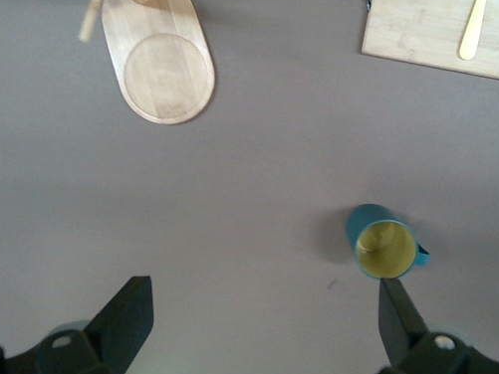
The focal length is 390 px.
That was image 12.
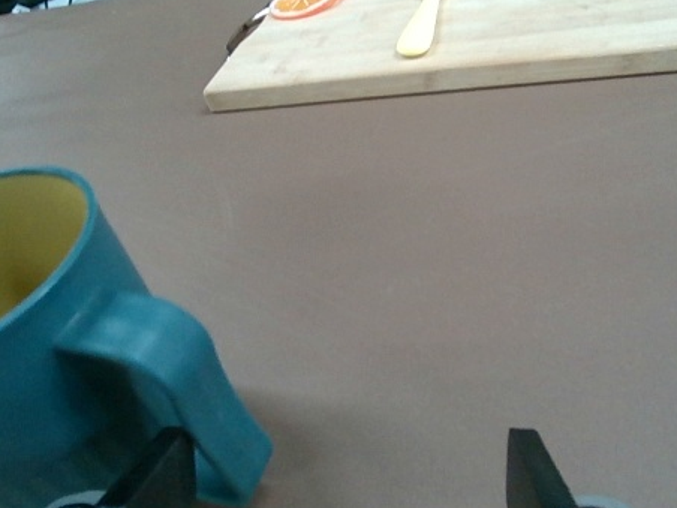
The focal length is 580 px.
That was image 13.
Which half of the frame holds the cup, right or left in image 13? left
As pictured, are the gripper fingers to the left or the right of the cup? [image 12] left
